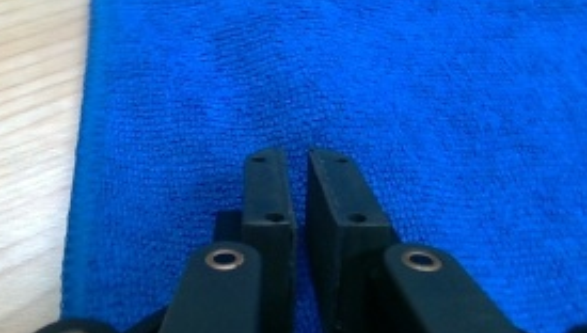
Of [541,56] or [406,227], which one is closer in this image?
[406,227]

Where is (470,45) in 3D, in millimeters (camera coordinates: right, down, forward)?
(57, -39, 156)

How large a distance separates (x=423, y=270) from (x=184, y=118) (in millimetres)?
80

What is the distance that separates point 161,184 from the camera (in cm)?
10.8

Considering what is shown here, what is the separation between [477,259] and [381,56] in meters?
0.068

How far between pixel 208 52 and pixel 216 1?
19 mm

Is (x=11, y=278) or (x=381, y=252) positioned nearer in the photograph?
(x=381, y=252)

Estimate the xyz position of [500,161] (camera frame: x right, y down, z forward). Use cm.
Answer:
(5.9, -0.2, 14.0)

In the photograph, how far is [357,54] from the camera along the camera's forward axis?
14.6 cm

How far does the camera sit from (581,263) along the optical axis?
5.20 inches

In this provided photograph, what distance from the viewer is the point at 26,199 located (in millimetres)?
111

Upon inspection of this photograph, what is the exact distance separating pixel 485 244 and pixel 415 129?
3.7cm

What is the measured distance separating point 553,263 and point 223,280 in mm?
104

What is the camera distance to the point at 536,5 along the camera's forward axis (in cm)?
16.7

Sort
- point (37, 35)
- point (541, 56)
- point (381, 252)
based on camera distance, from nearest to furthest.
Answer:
point (381, 252) → point (37, 35) → point (541, 56)

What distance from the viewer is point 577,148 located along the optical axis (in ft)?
0.484

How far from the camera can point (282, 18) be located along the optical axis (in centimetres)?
14.4

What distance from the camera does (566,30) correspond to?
0.540ft

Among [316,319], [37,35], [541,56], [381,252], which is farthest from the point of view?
[541,56]

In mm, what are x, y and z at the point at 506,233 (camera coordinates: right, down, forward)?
(57, 18, 131)

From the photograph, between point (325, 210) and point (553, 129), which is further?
point (553, 129)

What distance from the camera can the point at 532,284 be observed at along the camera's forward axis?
0.114 m
